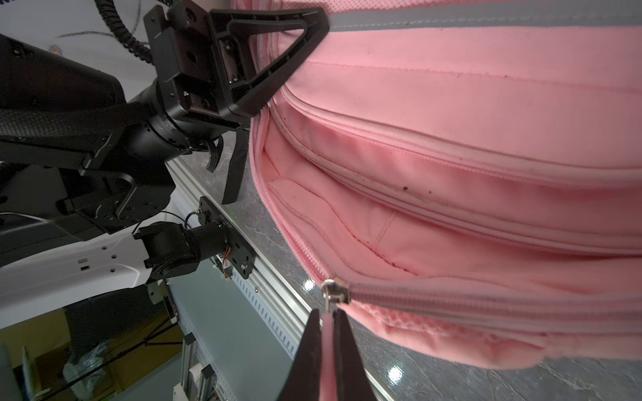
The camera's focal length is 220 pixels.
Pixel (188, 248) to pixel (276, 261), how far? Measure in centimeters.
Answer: About 16 centimeters.
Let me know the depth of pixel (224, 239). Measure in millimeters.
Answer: It's 454 millimeters away.
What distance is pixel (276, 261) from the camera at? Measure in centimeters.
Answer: Roughly 40 centimeters from the viewpoint.
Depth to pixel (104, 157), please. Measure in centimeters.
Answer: Approximately 18 centimeters.
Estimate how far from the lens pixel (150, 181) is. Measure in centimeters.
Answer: It's roughly 20 centimeters from the lens.
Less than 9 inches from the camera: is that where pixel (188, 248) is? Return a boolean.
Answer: False
